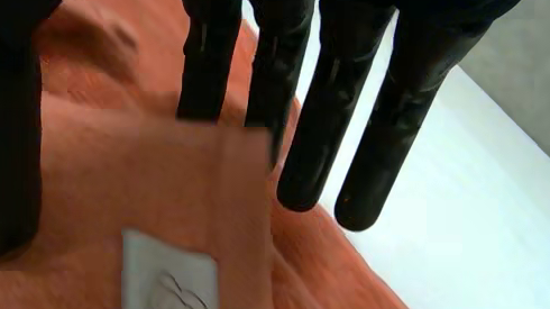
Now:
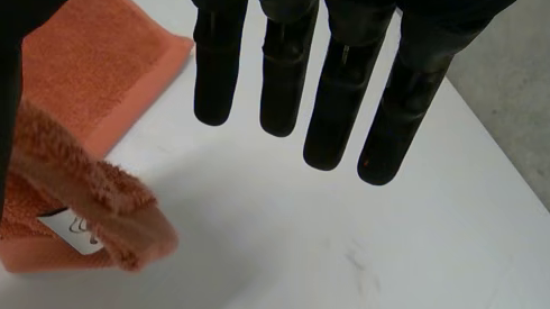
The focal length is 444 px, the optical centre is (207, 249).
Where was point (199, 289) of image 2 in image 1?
out of view
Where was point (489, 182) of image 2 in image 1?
out of view
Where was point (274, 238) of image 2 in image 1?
out of view
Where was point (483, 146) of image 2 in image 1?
out of view
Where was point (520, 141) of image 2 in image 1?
out of view
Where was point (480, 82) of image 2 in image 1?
out of view
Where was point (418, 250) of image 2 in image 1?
out of view
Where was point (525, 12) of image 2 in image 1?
out of view
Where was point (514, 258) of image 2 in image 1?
out of view
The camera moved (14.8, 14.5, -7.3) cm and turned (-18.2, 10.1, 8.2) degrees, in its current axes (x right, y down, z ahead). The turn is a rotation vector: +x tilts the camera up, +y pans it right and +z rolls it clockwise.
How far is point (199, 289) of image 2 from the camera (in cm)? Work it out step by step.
In image 1: out of view, so can't triangulate
Estimated depth: about 24.6 cm
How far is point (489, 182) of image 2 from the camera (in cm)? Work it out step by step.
In image 1: out of view, so can't triangulate
Estimated depth: about 50.2 cm
